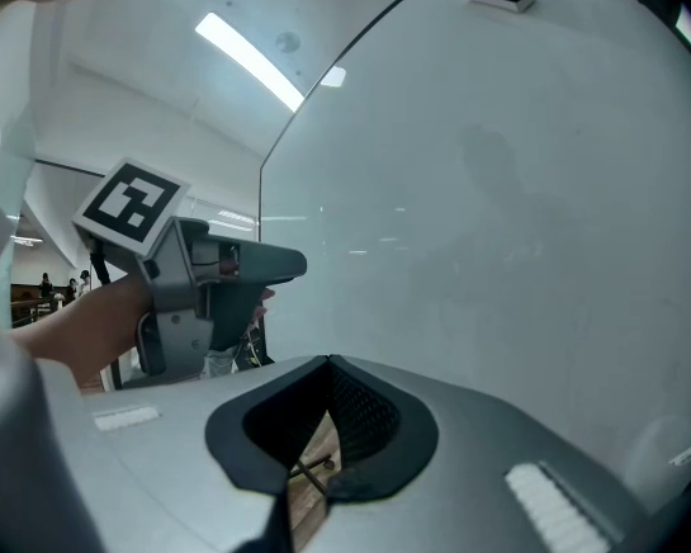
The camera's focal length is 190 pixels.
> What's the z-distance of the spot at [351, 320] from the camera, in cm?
About 34.9cm
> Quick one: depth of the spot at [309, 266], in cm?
About 45.0cm
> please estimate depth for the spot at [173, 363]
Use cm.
About 8.9cm
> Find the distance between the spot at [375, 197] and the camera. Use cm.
About 29.1cm
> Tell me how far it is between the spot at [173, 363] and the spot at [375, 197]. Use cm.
About 31.6cm
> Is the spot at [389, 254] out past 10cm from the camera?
Yes
